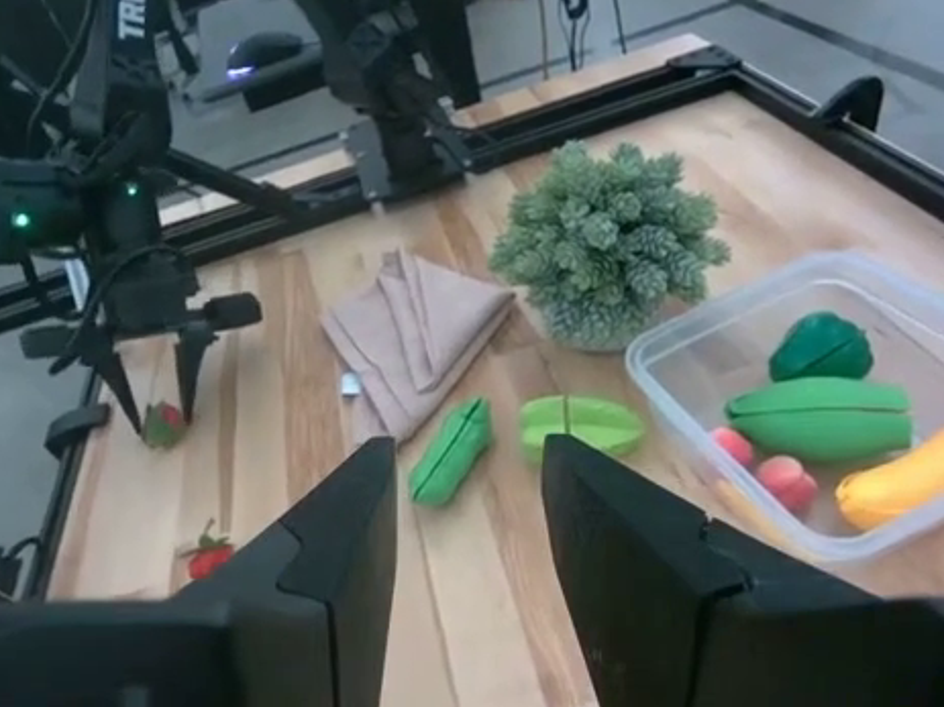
distance camera the cloth seen at (412, 329)
Tell me briefly.
54.6 cm from the camera.
How wide does the green pod seen at (820, 420) measure? Tell me briefly.
Best guess: 4.7 cm.
Can you tell how far the green pod seen at (820, 420) is from the camera? Tell me briefly.
Somewhere near 36.6 cm.
